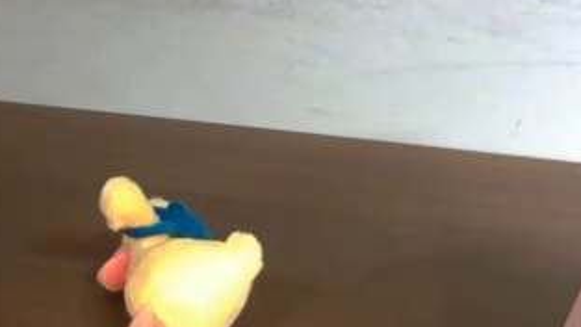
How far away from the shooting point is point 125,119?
62.7cm

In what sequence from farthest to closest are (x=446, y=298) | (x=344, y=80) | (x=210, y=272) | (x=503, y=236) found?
(x=344, y=80)
(x=503, y=236)
(x=446, y=298)
(x=210, y=272)

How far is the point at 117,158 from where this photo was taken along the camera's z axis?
1.784 ft

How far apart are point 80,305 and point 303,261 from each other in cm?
15.6

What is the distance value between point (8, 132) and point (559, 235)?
1.655 feet

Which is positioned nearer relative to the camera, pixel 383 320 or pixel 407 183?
pixel 383 320

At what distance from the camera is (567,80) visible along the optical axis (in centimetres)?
58.3

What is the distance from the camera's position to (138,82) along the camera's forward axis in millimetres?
626

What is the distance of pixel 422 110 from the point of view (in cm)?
60.8

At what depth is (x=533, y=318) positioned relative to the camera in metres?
0.392

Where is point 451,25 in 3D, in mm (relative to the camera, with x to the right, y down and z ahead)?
(142, -121, 572)

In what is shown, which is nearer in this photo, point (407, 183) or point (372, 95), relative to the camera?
point (407, 183)

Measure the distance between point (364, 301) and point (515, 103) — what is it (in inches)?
11.68

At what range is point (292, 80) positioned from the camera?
60.8 cm

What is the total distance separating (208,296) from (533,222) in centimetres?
30.4

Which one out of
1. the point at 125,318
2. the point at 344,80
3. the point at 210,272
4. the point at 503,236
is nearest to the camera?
the point at 210,272

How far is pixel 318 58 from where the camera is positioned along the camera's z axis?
0.597 m

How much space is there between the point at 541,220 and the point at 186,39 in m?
0.360

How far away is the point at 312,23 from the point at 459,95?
6.07 inches

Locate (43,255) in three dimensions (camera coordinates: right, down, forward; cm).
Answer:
(-17.4, 6.4, 40.5)

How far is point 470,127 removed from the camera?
2.002 feet

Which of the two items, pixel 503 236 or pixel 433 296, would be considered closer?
pixel 433 296

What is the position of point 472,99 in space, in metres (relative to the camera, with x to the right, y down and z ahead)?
(0.169, -0.058, 0.598)
